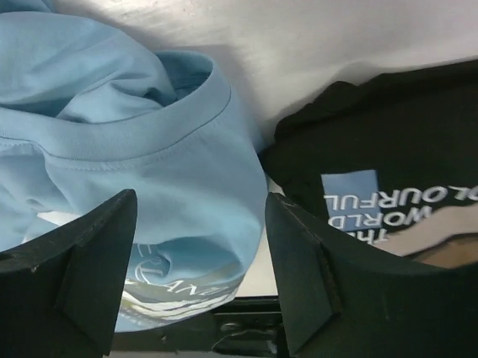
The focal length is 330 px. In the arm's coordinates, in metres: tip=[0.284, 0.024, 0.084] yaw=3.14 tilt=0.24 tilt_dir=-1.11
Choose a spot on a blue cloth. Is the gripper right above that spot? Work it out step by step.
Blue cloth: at (87, 116)
Going straight down, the gripper lands at: (207, 150)
Offset right in the picture ~ -0.062 m
Offset up in the picture ~ 0.018 m
Picture right, in the arm's axes = (cos(yaw), sin(yaw)) = (cos(3.14), sin(3.14)) = (-1.000, 0.002)
Picture up, in the arm's axes = (-sin(yaw), cos(yaw)) = (-0.002, -1.000)
Move = offset right * picture right + offset up * picture up = -0.062 * (-1.000, 0.002) + 0.018 * (-0.002, -1.000) = (0.062, -0.018) m
Target = tip + move = (0.284, 0.024) + (0.062, -0.018) = (0.346, 0.006) m
Length of the move = sqrt(0.062**2 + (-0.018)**2) = 0.065 m
Lined up (within 0.02 m)? 0.065 >= 0.02, so no
